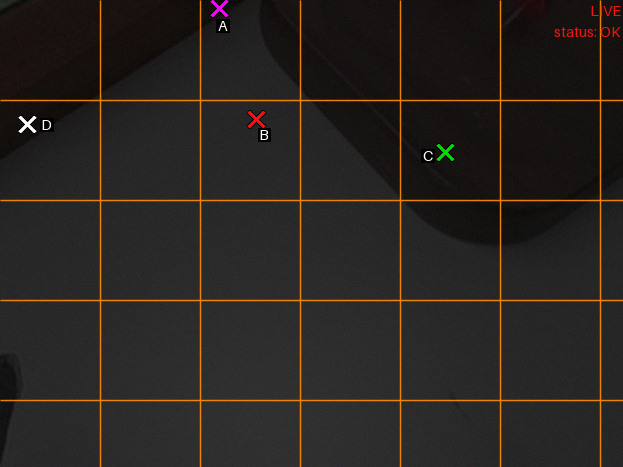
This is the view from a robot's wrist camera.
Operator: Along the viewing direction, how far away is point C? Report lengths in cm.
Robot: 19.5 cm
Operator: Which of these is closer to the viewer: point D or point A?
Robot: point D
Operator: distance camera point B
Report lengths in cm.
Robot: 20.4 cm
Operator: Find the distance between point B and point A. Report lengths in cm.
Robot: 3.0 cm
